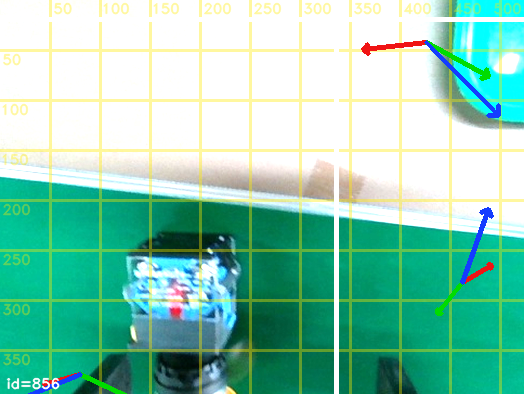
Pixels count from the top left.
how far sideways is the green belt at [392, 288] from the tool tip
My estimate is 0.054 m right.
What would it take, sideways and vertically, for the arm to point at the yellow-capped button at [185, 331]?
0.026 m left and 0.019 m up in the gripper's own frame.
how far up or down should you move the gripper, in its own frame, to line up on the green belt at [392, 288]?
You need 0.029 m up.
